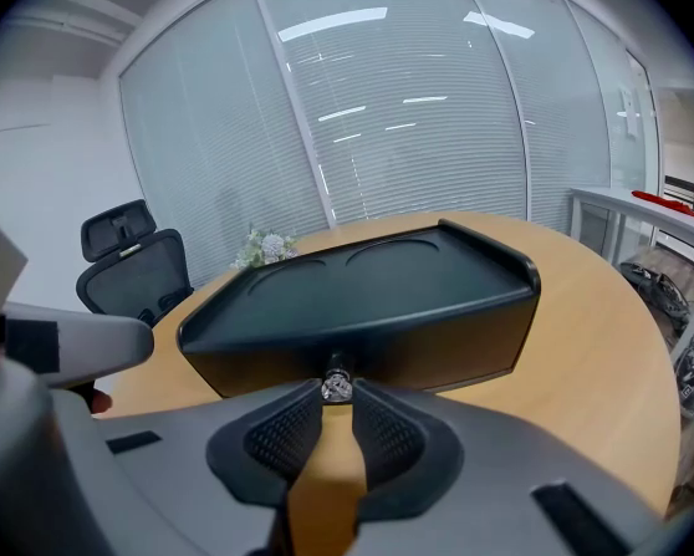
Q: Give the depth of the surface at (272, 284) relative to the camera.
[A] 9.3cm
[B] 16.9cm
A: B
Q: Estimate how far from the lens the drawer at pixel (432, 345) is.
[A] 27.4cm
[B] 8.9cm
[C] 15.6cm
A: B
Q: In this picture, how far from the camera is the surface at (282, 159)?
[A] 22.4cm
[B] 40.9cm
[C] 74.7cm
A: C
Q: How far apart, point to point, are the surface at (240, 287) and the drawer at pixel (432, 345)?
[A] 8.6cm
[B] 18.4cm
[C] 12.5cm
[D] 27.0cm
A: B
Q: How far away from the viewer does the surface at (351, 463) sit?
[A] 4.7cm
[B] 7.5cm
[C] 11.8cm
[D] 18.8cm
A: B
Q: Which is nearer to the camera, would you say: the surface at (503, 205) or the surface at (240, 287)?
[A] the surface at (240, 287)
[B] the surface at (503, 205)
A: A
